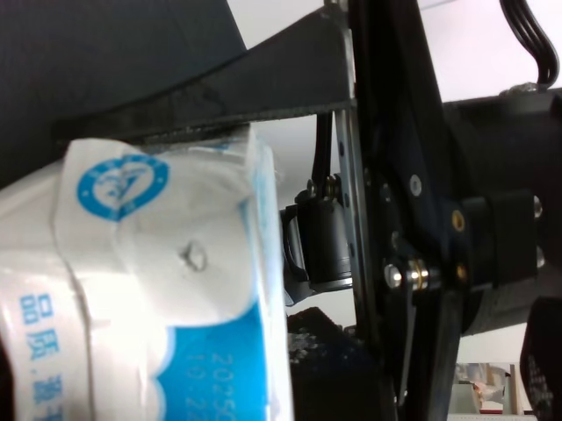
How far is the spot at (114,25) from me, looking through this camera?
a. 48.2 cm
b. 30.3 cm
a. 48.2 cm

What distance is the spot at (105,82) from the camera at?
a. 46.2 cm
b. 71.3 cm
a. 46.2 cm

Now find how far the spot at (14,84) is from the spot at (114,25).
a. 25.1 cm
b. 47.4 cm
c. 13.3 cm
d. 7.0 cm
c. 13.3 cm

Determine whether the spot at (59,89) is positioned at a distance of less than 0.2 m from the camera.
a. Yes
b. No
b. No

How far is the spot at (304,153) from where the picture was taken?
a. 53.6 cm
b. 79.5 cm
b. 79.5 cm

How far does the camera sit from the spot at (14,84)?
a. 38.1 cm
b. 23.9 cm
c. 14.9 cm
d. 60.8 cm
a. 38.1 cm

